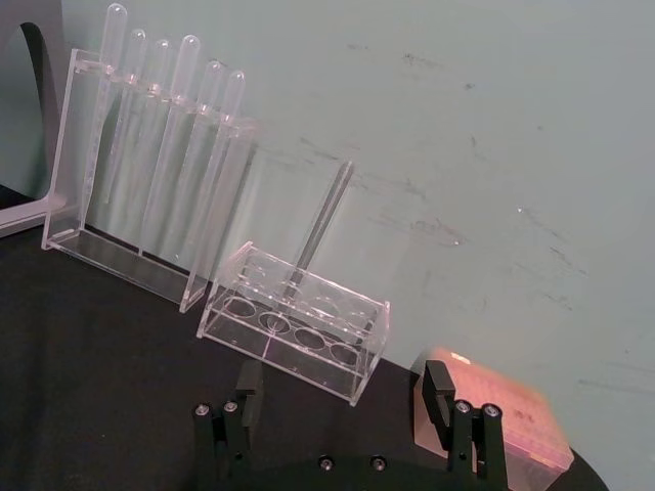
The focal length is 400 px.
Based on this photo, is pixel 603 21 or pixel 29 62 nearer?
pixel 603 21

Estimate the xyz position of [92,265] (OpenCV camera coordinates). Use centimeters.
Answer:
(-22.3, 1.9, 38.3)

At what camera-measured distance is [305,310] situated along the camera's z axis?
0.41 metres

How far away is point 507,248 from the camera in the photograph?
14.89 inches

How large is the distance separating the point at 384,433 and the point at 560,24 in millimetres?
362

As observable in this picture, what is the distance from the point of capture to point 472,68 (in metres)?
0.34

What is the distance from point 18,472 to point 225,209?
0.24 m

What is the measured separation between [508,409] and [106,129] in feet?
1.47

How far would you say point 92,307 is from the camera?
1.103ft

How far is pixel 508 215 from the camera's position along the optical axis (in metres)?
0.37

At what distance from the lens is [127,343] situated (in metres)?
0.32

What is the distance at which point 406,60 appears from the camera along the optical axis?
1.129 ft

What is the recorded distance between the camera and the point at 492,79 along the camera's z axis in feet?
1.10

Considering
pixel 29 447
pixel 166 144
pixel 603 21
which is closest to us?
pixel 29 447

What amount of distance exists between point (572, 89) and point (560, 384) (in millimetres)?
286

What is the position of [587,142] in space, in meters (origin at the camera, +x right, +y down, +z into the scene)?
(0.223, -0.088, 0.338)

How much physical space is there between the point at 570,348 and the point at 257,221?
339mm

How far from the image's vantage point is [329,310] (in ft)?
1.37

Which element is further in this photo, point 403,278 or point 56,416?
point 403,278

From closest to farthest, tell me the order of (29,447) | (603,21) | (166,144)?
1. (29,447)
2. (603,21)
3. (166,144)

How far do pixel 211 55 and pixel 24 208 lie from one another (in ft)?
0.80

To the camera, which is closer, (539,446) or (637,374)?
(539,446)

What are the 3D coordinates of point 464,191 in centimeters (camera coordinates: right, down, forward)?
(12.8, -5.0, 37.0)
